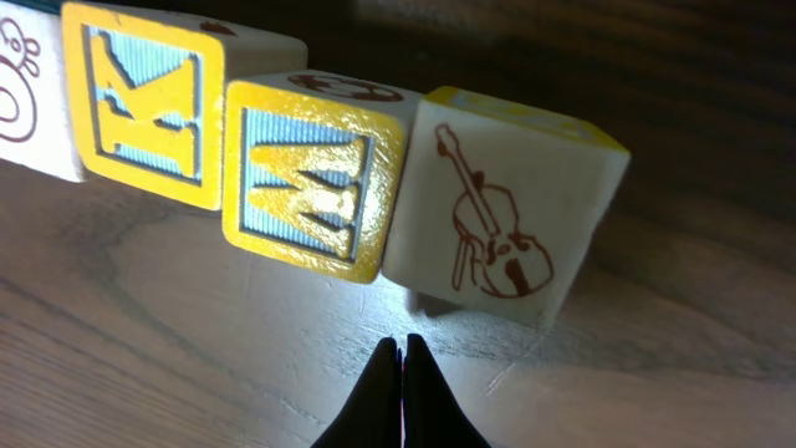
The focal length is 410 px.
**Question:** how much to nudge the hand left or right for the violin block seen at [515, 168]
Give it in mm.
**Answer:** 18 mm right

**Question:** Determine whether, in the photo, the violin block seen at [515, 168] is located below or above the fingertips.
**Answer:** above

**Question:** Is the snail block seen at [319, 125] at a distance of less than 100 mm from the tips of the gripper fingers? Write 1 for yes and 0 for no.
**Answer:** 1

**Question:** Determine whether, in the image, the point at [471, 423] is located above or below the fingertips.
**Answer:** below

